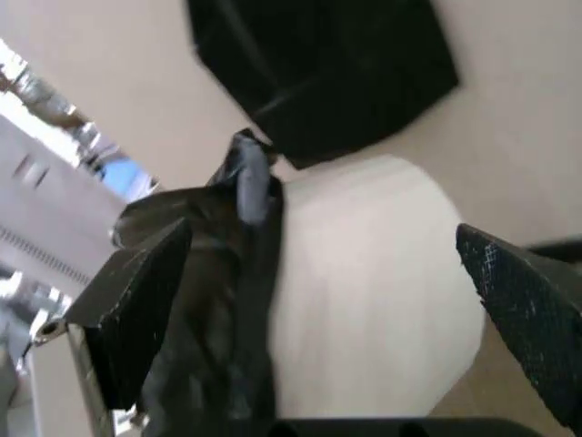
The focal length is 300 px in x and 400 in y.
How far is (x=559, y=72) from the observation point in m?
0.35

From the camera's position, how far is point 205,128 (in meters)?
0.60

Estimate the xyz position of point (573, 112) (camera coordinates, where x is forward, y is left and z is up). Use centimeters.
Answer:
(37.3, -37.4, 10.3)

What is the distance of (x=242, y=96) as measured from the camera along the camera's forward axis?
0.48m

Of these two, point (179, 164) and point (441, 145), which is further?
point (179, 164)

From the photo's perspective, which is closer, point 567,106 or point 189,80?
point 567,106

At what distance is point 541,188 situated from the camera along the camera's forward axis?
1.517ft

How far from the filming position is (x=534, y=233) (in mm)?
533

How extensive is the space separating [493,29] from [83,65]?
2.251 ft

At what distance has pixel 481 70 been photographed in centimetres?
37.1

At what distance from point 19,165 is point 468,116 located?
1.41 meters

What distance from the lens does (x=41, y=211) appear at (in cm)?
109.7

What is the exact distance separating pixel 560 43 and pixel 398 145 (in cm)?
21.0

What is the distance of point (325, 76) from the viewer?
40.3cm

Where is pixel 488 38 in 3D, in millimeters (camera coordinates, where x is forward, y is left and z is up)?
(345, -243, 161)

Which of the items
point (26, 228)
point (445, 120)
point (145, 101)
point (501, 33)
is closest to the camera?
point (501, 33)

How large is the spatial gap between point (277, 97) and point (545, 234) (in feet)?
1.70
